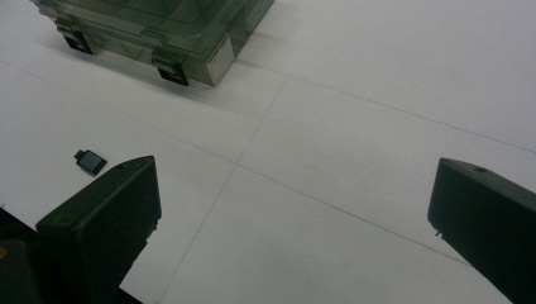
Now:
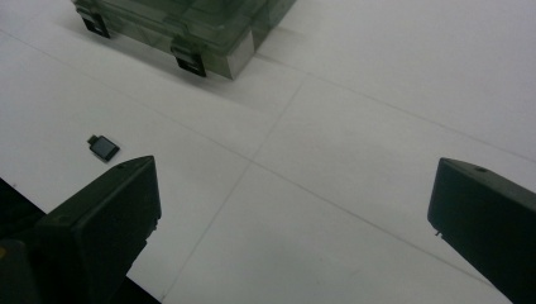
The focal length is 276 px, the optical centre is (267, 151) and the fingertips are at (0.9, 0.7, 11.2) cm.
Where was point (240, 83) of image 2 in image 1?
[222, 89]
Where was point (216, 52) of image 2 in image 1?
[196, 60]
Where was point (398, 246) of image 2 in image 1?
[393, 240]
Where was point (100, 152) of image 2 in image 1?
[87, 166]
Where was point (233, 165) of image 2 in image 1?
[219, 169]
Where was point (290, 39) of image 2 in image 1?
[268, 43]
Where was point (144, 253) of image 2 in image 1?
[142, 256]
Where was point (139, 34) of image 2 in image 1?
[121, 49]
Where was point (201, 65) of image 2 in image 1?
[183, 74]
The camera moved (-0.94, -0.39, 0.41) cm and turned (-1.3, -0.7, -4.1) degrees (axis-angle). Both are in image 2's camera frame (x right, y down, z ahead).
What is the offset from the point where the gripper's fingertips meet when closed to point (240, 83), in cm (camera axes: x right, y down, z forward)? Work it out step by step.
Match in image 1: (222, 89)
Lens distortion: small
With the camera's turn undone = (222, 89) rotated by (1.3, 0.7, 4.1) degrees = (230, 80)
Shift in x = 230 - 240 = -10 px
Pixels from centre = 230 - 267 = -37 px
Depth = (focal length × move right - pixels from centre × move ahead) / shift = (276 × (-0.94) - (-37) × 0.41) / (-10) = (-259.44 - (-15.17)) / (-10) = -244.27 / (-10) = 24.4 cm
Right of the camera = (x - centre x) × depth / focal length = (240 - 267) × 24.4 / 276 = -2.4 cm
Down from the camera = (y - centre y) × depth / focal length = (83 - 151) × 24.4 / 276 = -6.0 cm
Offset = (right, down, depth) - fingertips = (-2.4, -6.0, 24.4) - (0.9, 0.7, 11.2) = (-3.3, -6.7, 13.2) cm
Would the fingertips close on that exact spot? no
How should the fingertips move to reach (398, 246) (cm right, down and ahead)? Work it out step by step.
Match in image 1: (393, 240)
Lens distortion: small
With the camera's turn undone = (393, 240) rotated by (1.3, 0.7, 4.1) degrees = (390, 242)
Shift in x = 390 - 398 = -8 px, too small to triangulate
Depth ≈ 17.5 cm
Right of the camera = (x - centre x) × depth / focal length = (398 - 267) × 17.5 / 276 = 8.3 cm
Down from the camera = (y - centre y) × depth / focal length = (246 - 151) × 17.5 / 276 = 6.0 cm
Offset = (right, down, depth) - fingertips = (8.3, 6.0, 17.5) - (0.9, 0.7, 11.2) = (7.4, 5.3, 6.3) cm
Would the fingertips close on that exact spot? no
